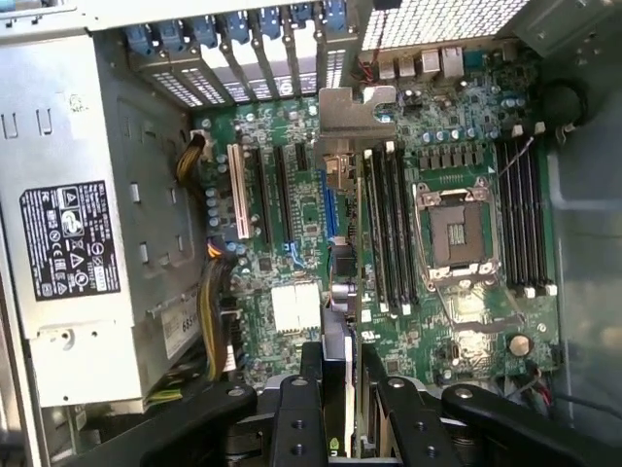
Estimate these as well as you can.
Along the viewing direction, how far away is the spot at pixel [551, 104]?
Answer: 0.335m.
The spot at pixel [258, 26] is how far from the camera?
Answer: 0.238m.
Looking at this photo, what's the depth of the spot at pixel [329, 341]?
Answer: 0.136m.
Tell me the distance from the camera to the spot at pixel [304, 257].
Answer: 0.362m.
